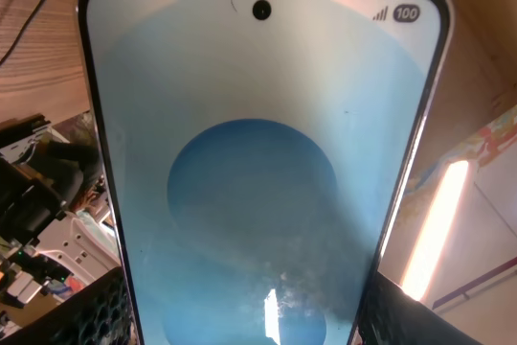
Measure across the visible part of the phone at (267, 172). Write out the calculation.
Real span ≈ 7.1 cm
Edges: (105, 172), (407, 172)
Span in the image = 407 - 105 = 302 px
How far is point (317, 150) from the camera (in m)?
0.070
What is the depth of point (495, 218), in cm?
228.5
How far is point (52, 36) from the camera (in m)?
0.394
